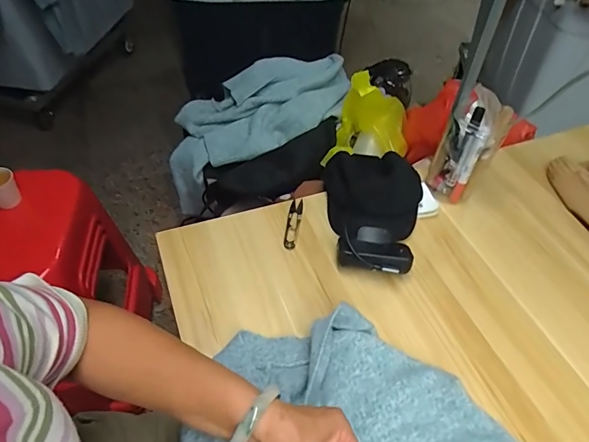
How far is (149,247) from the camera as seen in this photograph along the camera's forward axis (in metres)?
1.406

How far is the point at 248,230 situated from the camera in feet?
1.979

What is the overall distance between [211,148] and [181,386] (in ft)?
2.025

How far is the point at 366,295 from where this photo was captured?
22.07 inches

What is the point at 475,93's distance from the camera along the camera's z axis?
613 mm

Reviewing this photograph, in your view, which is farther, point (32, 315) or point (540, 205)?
point (540, 205)

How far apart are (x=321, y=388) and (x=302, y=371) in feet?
0.102

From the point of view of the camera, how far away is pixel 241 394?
0.353 meters

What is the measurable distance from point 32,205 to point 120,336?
0.583 meters

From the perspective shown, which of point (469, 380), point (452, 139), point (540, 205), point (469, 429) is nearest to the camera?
point (469, 429)

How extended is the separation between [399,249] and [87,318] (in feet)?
1.287

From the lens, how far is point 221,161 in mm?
885

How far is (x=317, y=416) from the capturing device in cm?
35.8

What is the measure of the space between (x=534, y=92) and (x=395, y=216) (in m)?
1.195

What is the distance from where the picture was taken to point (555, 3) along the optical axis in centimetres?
125.1

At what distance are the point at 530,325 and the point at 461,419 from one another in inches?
10.18

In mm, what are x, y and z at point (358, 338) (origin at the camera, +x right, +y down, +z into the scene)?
(76, 137, 474)

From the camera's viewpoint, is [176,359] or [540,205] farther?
[540,205]

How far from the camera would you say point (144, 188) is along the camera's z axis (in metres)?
1.555

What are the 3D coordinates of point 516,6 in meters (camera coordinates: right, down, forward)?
(0.844, -0.816, 1.536)

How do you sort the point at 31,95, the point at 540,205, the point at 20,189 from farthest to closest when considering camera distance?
the point at 31,95 → the point at 20,189 → the point at 540,205

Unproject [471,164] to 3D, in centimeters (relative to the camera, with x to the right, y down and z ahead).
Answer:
(27.4, -8.7, 62.5)

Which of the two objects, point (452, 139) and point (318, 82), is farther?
point (318, 82)
